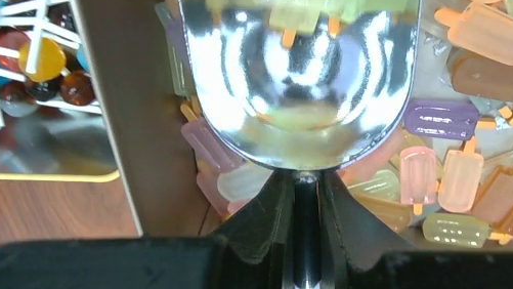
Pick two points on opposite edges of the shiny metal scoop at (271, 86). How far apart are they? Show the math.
Physical size ≈ 6.0 cm
Opposite edges: (197, 83), (408, 93)
Size in pixels = √((408 − 197)² + (93 − 83)²) = 211 px
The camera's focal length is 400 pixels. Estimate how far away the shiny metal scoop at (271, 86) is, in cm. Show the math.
Distance from the camera = focal length × physical size / size in pixels = 400 × 6.0 / 211 = 11.4 cm
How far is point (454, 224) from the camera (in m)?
0.178
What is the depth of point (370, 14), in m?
0.108
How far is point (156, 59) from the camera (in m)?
0.124
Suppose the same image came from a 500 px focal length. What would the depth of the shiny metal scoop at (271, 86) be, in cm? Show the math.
Distance from the camera = focal length × physical size / size in pixels = 500 × 6.0 / 211 = 14.2 cm
